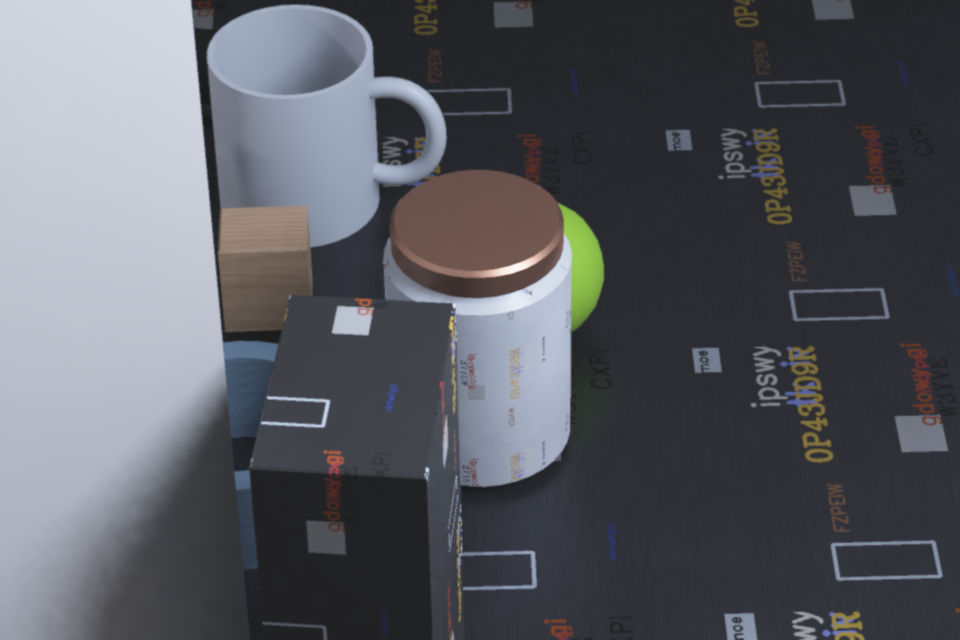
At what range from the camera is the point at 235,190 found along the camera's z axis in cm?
144.1

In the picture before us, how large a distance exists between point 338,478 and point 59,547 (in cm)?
13.3

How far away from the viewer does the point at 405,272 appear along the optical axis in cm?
124.9

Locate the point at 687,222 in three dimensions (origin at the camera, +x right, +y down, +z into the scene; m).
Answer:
(0.105, -0.049, 1.460)

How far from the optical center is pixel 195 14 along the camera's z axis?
1.611 metres

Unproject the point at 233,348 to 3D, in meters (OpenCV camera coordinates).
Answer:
(-0.112, 0.013, 1.314)

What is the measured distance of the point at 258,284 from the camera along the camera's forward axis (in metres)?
1.379

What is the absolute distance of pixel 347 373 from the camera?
1.089 metres

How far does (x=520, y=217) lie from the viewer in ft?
4.130

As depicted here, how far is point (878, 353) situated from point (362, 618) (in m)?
0.381

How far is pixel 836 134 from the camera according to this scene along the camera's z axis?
1.515m

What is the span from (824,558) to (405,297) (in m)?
0.217

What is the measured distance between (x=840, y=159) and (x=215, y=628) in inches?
18.51

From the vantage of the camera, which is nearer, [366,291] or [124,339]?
[124,339]

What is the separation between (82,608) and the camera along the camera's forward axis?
1142 millimetres

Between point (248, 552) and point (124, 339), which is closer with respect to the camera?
point (124, 339)

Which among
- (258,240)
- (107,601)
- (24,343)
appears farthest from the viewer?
(258,240)
